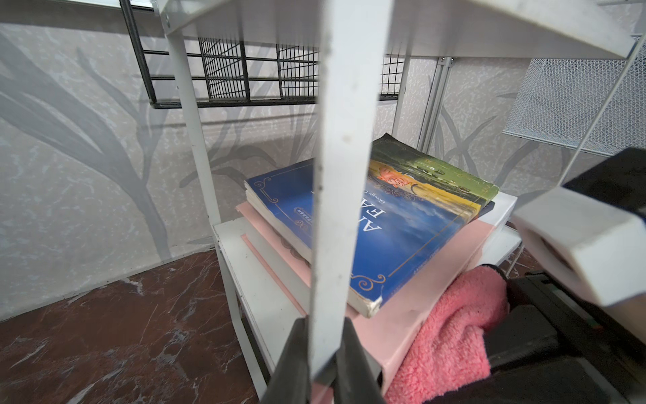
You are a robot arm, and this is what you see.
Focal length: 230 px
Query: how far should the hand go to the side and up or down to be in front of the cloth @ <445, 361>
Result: Translate 6.5 cm right and 3.6 cm down.
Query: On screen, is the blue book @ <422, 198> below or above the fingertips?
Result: The blue book @ <422, 198> appears above the fingertips in the picture.
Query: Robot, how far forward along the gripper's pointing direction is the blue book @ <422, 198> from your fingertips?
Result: About 12.2 cm, forward only.
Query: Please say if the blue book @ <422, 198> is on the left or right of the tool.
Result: Right, as far as I can tell.
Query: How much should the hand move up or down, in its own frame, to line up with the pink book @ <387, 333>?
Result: Move 2.6 cm down.
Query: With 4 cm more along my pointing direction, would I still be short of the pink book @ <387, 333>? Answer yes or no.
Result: no
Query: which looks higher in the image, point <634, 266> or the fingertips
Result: Point <634, 266> is higher in the image.
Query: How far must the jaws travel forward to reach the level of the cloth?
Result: 0.8 cm or so.
